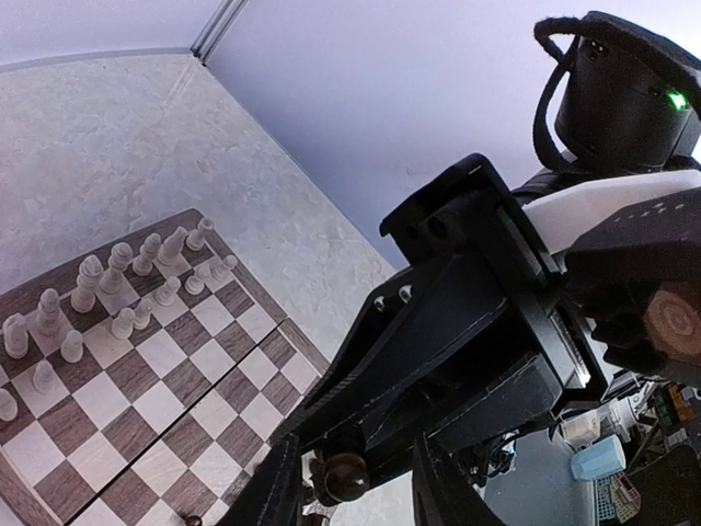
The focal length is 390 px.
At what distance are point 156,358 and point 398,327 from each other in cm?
22.3

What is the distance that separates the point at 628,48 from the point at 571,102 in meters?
0.035

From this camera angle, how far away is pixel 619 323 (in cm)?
7.2

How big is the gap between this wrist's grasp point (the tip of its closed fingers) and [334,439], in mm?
8

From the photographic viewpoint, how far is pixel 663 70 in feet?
0.311

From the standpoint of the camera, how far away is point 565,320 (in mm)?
108

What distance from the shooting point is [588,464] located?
2.072 feet

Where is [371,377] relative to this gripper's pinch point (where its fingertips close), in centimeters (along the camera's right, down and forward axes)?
(0.4, -2.1, 0.3)

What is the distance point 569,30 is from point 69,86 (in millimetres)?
496

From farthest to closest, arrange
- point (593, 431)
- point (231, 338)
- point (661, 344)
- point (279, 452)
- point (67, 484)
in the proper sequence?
1. point (593, 431)
2. point (231, 338)
3. point (67, 484)
4. point (279, 452)
5. point (661, 344)

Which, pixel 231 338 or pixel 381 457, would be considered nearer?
pixel 381 457

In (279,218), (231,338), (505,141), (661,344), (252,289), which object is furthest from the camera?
(505,141)

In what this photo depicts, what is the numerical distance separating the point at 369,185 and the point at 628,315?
1.978 feet

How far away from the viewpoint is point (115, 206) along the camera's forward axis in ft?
1.054

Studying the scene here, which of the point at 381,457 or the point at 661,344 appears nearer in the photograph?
the point at 661,344

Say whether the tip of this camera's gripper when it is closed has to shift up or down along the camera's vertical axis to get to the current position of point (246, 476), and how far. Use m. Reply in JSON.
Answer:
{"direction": "down", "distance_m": 0.104}

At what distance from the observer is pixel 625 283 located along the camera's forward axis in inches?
2.46

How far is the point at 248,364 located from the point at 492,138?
477 mm

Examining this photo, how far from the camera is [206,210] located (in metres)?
0.406

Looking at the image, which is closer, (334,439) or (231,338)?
(334,439)

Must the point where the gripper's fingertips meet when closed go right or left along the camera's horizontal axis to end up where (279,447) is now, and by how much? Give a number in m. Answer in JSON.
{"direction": "left", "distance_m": 0.019}

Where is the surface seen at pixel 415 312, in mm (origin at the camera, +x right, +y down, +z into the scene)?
(17, 13, 100)

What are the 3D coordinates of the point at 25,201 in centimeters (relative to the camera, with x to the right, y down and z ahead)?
(-28.5, -5.5, 25.1)

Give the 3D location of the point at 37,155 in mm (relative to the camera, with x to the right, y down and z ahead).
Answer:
(-304, -105, 278)

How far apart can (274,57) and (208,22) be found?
151 millimetres

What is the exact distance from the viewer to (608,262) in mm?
63

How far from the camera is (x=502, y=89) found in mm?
512
